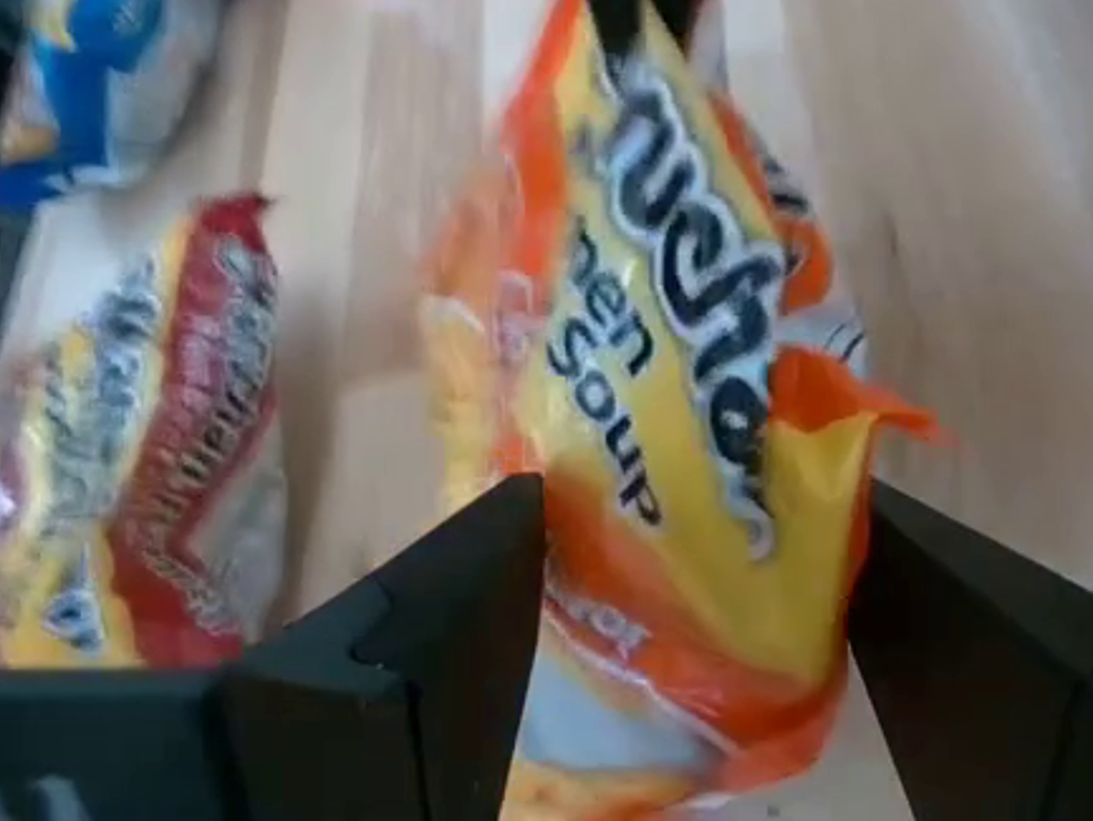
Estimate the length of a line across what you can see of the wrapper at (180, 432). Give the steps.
Real span ≈ 6.2 cm
Edge pixels: (14, 430), (279, 434)
Apparent span = √((279 - 14)² + (434 - 430)²) = 265 px
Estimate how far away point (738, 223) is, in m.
0.09
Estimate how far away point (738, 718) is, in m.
0.10
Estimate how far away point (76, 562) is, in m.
0.16
